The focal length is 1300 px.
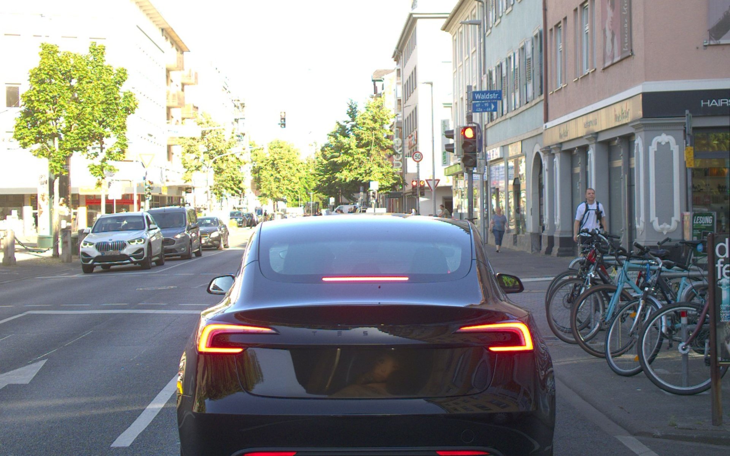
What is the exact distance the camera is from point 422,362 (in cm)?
571

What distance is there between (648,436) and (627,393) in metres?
1.91

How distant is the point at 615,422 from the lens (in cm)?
928

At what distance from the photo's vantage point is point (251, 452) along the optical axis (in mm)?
5733

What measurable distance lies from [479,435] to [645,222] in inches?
988

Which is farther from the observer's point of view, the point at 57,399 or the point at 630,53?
the point at 630,53

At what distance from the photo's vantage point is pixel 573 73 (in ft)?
125

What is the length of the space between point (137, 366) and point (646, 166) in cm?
1742

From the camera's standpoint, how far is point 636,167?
30071 mm

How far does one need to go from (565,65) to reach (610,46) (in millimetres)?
6881

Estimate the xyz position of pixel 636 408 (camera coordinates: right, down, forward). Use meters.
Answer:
(2.03, 1.36, 9.68)

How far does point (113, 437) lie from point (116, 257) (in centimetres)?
2592

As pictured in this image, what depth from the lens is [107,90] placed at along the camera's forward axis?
44646 millimetres

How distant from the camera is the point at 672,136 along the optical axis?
27083mm

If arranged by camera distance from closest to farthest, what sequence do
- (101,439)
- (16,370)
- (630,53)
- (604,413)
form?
(101,439), (604,413), (16,370), (630,53)

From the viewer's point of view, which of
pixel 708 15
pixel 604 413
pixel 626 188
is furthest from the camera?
pixel 626 188

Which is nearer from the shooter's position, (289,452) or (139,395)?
(289,452)

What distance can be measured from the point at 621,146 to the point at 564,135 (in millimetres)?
6088

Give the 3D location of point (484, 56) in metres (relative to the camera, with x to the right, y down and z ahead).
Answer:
(5.64, -7.64, 60.12)

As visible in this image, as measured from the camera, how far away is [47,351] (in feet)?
45.9

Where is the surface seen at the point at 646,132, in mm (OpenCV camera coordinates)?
(6138, -1962, 28198)

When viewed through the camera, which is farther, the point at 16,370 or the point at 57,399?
the point at 16,370

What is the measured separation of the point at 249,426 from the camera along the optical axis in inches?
226
